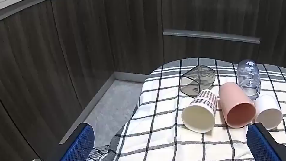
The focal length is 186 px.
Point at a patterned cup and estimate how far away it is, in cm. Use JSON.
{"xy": [201, 113], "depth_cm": 37.7}
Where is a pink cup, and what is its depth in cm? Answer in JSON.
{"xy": [238, 108], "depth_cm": 41.4}
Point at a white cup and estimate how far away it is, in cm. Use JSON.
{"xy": [269, 112], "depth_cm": 36.6}
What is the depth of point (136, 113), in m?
0.45
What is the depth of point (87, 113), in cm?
106.3
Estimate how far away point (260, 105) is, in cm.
38.6
